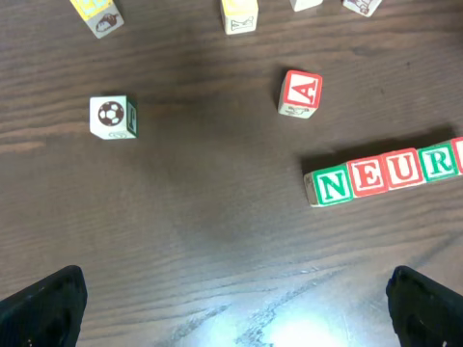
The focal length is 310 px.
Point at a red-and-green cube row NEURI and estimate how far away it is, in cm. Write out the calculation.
Location: (369, 176)
Edges: (394, 152), (402, 187)
Size in the image = sqrt((402 - 394)**2 + (187 - 152)**2) = 36 px
Actual size ~ 3.0 cm
Distance from the camera = focal length * actual size / size in the image = 310 * 3.0 / 36 = 25.8 cm
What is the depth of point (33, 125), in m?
0.285
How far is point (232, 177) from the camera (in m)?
0.283
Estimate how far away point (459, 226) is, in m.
0.282
